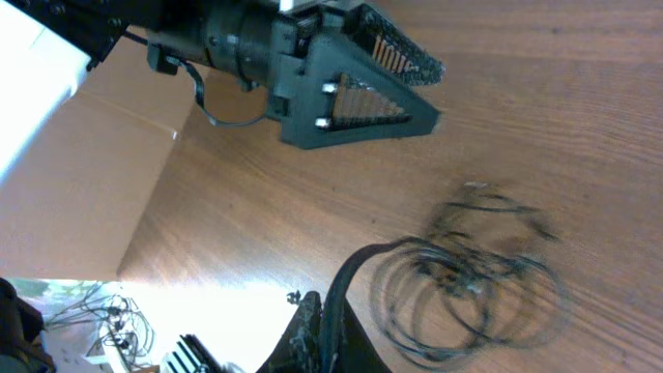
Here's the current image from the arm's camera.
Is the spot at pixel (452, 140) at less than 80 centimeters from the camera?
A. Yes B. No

A

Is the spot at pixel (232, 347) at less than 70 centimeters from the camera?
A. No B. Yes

B

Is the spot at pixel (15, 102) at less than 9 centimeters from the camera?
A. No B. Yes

A

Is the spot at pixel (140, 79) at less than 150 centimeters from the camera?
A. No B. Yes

B

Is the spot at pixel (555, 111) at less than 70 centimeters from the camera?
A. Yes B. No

A

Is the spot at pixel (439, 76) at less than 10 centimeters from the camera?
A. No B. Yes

A

